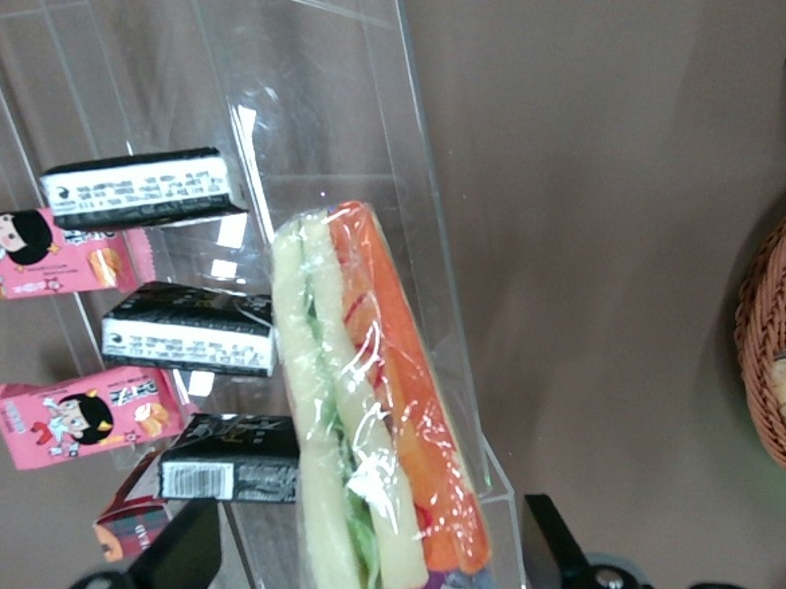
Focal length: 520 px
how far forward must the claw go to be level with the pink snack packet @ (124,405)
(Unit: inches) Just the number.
6.1
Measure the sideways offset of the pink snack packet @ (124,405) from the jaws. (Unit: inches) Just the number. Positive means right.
-6.5
